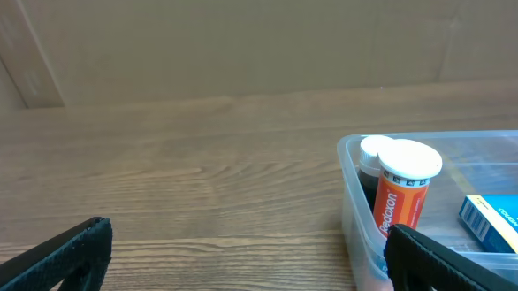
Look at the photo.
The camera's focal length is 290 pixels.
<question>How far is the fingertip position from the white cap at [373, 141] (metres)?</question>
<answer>Estimated at 0.166 metres.</answer>
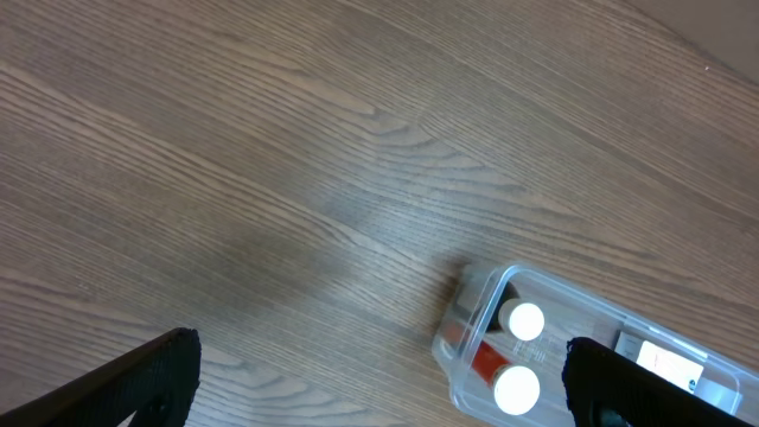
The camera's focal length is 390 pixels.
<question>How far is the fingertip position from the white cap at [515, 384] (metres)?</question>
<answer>Estimated at 0.220 metres.</answer>
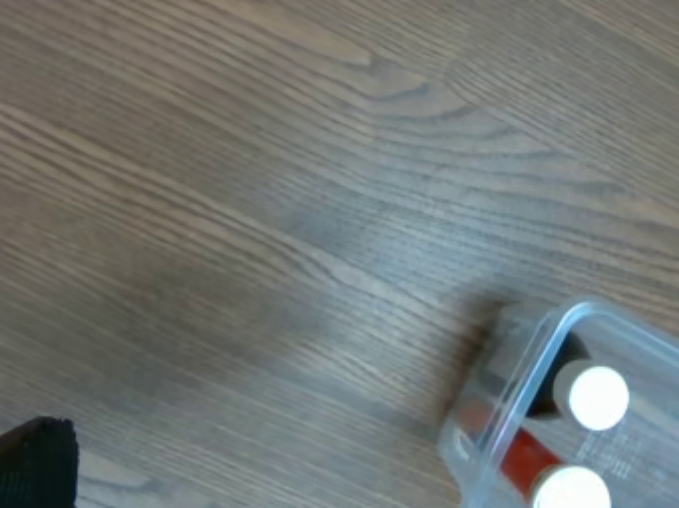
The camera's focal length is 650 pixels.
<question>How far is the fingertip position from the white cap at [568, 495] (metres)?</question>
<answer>Estimated at 0.206 metres.</answer>
